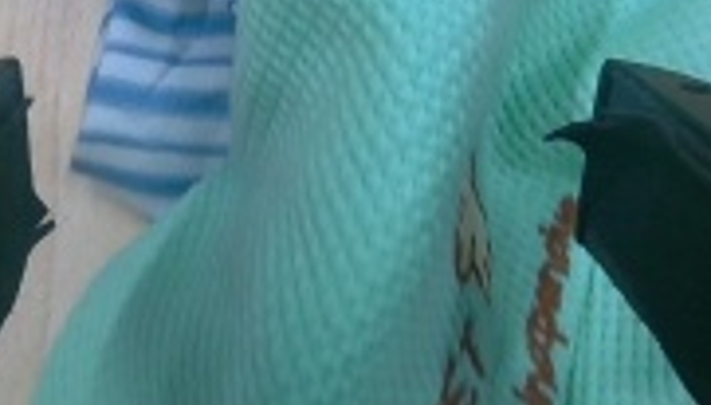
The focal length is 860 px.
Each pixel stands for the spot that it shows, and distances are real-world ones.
The direct distance between the point at column 88, row 241 and the point at column 673, row 167 works out to 104 mm.
The direct distance between the point at column 64, row 186 and the point at column 693, row 49 works out to 112 mm.
The direct distance between the point at column 41, row 383 and the point at column 178, row 76 works out to 58 mm.
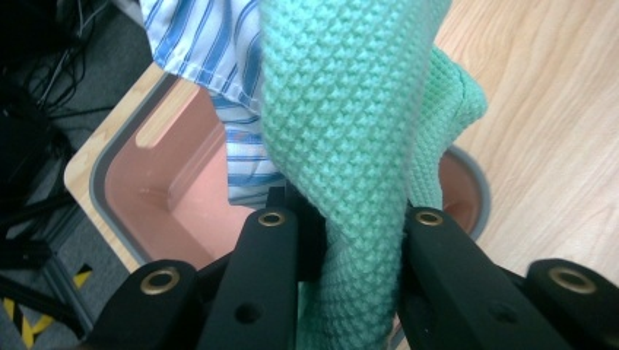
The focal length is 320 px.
The direct distance between the mint green knitted cloth @ column 343, row 110 and the point at column 9, row 200 works out to 1632 mm.
The direct distance between the point at column 459, row 166 and the point at column 578, row 32 works out to 200 mm.
The direct distance between the point at column 405, row 70 and the point at column 92, row 78 works out to 1667 mm.
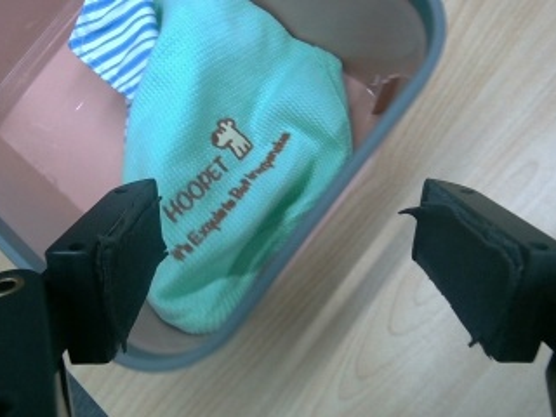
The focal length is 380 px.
The direct distance between the mint-green cloth @ column 242, row 165 and the blue-and-white striped cloth @ column 110, row 39 works out to 114 mm.
The direct distance between the point at column 178, row 46 and the point at column 153, row 198 works out to 127 mm.
The direct distance between the point at column 172, row 91 and the point at column 23, row 223 works out to 100 mm.
